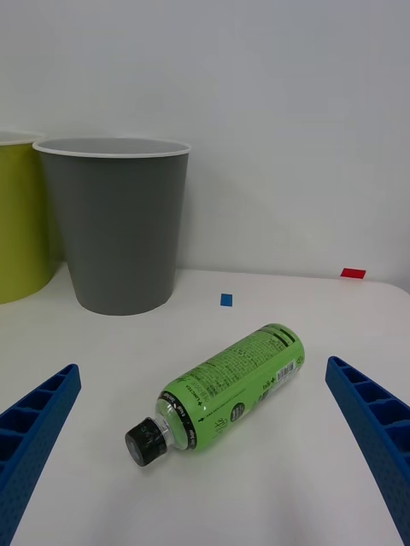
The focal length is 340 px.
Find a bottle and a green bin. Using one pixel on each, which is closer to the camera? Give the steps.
Bottle: at (225, 390), depth ≈ 29.9 cm
Green bin: at (22, 222), depth ≈ 47.5 cm
Depths: 29.9 < 47.5
Answer: bottle
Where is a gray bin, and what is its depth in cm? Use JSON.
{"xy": [120, 231], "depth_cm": 42.4}
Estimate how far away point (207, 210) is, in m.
0.596
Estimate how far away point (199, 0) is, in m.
0.456
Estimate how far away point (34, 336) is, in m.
0.440
